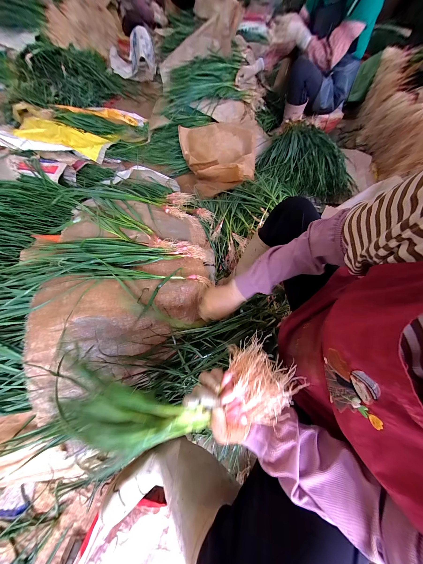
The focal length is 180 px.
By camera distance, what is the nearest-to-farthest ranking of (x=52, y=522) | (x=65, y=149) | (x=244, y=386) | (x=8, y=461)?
(x=244, y=386) → (x=8, y=461) → (x=52, y=522) → (x=65, y=149)

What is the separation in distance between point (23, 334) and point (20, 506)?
493mm

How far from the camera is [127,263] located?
0.594 meters

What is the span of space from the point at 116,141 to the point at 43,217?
77.3cm

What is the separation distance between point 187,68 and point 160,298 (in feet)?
6.222

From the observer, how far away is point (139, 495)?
0.448 m

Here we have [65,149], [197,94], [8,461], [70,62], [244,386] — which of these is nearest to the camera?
[244,386]

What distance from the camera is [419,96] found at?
1.276 meters

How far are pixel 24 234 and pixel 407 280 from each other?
116.0 centimetres

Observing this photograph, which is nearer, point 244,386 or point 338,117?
point 244,386

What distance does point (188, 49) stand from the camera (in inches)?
53.03

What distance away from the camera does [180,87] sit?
139.3 cm

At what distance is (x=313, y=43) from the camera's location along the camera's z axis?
4.165 ft

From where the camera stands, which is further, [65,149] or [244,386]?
[65,149]

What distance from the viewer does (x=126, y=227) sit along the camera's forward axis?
2.174 ft

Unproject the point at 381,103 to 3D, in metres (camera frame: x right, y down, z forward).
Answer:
(1.563, -1.647, 1.661)

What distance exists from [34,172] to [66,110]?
2.207ft

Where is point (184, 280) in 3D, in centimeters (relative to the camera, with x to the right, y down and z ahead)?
(-8.5, -0.6, 57.3)

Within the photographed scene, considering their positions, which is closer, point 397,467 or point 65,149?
point 397,467

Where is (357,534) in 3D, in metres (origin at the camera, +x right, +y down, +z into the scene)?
(0.176, 0.305, 0.218)

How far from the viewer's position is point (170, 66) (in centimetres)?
139.0

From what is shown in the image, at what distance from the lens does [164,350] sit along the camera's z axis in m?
0.560

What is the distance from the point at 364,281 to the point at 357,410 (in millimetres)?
147
